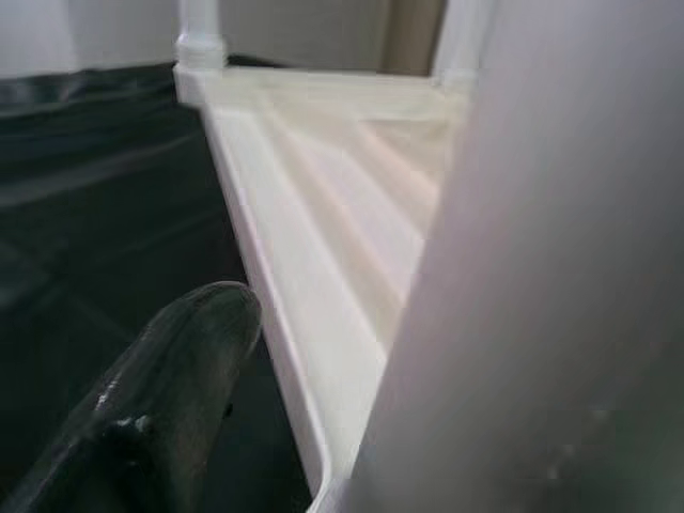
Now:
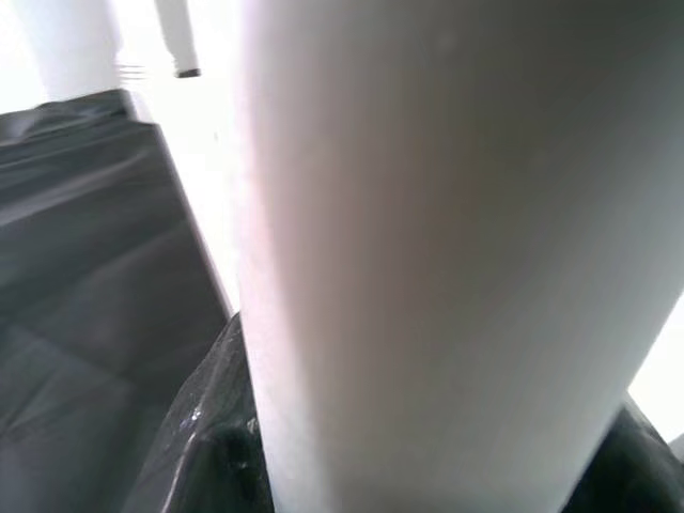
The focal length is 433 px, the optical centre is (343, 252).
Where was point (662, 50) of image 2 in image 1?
out of view
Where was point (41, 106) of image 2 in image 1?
[82, 71]
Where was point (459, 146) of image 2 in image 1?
out of view
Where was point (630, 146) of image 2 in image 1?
out of view
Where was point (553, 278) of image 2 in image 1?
out of view
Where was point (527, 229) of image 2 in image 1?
out of view
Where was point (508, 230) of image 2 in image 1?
out of view
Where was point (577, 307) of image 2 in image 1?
out of view
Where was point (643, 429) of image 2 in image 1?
out of view
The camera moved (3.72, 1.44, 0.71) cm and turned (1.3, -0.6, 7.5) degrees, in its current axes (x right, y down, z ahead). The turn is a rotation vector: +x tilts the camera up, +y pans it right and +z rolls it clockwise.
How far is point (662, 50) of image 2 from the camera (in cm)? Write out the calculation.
In image 1: out of view, so can't triangulate
Depth ≈ 4.0 cm
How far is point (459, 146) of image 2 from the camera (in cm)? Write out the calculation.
In image 1: out of view, so can't triangulate
Depth ≈ 4.4 cm
